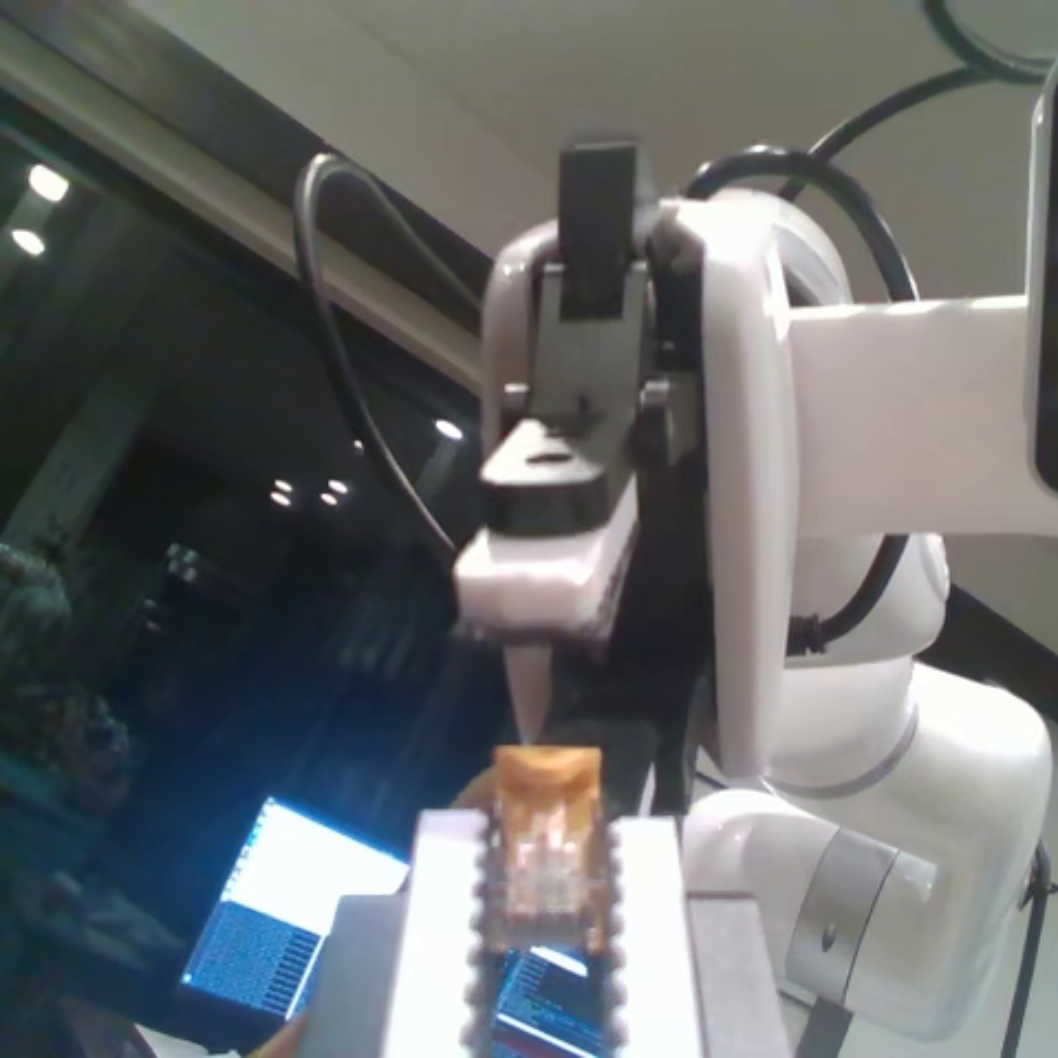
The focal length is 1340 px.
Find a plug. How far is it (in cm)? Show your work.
Pixel: (545, 840)
Endpoints: (546, 746), (546, 944)
Apparent size = 944 - 746 = 198 px
Actual size ≈ 1.9 cm
Depth = focal length · actual size / apparent size = 1340 · 1.9 / 198 = 12.9 cm
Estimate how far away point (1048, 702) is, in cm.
327.9
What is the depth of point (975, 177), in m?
2.250
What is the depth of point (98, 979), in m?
2.773
